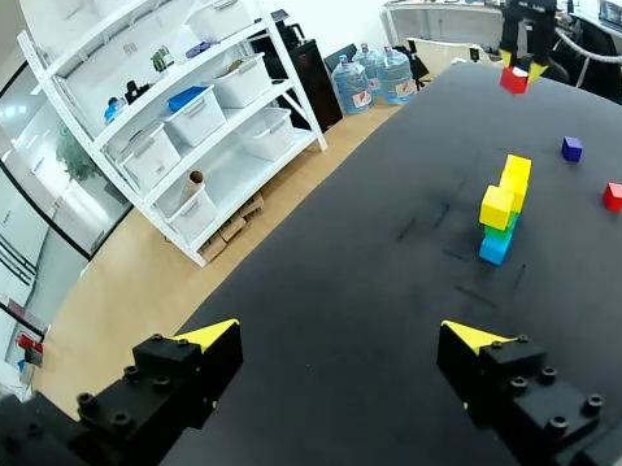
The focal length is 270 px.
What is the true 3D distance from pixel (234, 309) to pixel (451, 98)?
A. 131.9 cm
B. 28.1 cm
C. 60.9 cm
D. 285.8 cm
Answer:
C.
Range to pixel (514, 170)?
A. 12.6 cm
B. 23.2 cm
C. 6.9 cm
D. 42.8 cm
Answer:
B.
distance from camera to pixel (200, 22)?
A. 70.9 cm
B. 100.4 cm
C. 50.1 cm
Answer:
B.
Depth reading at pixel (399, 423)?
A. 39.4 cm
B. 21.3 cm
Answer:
B.
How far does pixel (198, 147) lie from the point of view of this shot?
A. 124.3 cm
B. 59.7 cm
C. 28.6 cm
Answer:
A.
